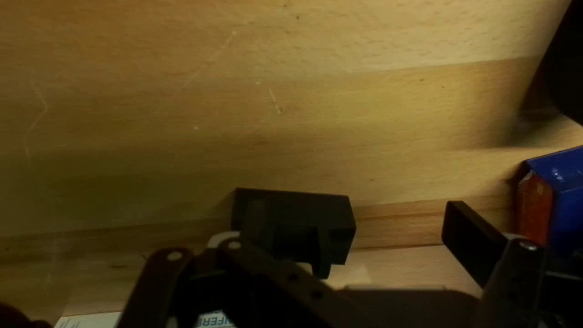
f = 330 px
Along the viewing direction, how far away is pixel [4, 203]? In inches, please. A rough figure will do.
9
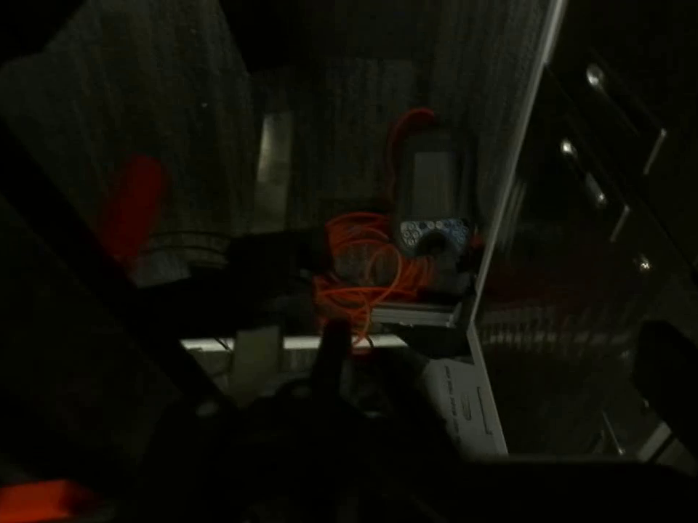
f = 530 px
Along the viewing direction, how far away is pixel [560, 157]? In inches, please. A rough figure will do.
27
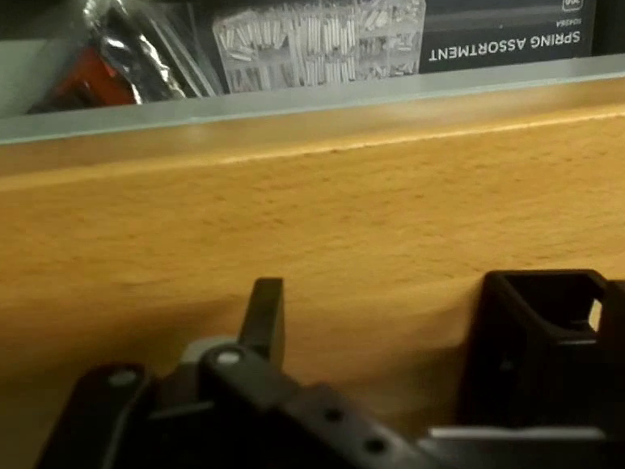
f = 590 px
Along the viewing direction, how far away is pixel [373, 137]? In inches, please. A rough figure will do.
7
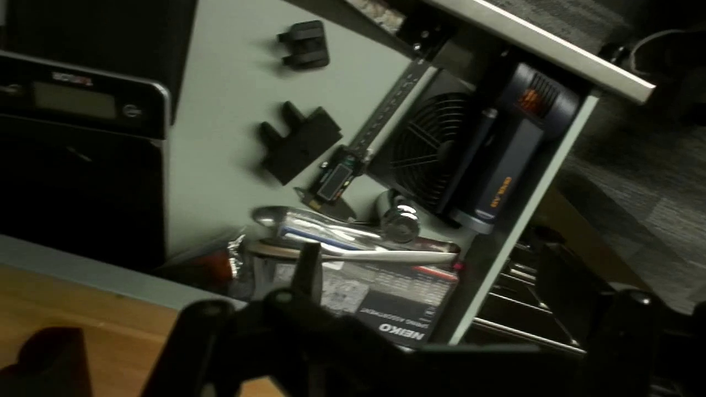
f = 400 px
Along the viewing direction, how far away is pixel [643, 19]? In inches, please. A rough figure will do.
50
